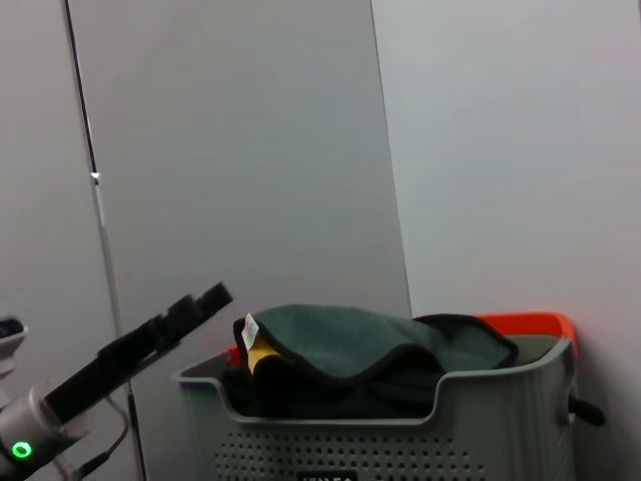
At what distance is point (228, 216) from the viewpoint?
787 millimetres

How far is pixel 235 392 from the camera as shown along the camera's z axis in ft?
1.828

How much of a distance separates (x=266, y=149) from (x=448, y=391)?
1.479 ft

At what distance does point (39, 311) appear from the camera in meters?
0.718

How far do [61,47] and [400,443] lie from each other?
0.585 m

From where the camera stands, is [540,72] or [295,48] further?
[295,48]

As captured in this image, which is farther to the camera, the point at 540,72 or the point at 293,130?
the point at 293,130

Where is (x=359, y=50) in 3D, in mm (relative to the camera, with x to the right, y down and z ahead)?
(44, -267, 846)

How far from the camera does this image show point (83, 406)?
1.431ft

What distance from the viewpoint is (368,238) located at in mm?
853

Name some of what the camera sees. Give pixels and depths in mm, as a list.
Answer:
- towel [351,342]: 557 mm
- box [501,402]: 452 mm

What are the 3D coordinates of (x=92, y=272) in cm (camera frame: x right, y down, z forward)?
(-28.3, 3.5, 73.6)

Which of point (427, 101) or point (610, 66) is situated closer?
point (610, 66)

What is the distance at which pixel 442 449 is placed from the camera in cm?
47.1

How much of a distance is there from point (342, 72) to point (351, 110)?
5.3 cm

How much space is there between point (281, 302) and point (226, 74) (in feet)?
1.000

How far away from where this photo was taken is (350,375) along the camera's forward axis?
515 millimetres

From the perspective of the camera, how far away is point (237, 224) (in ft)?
2.595
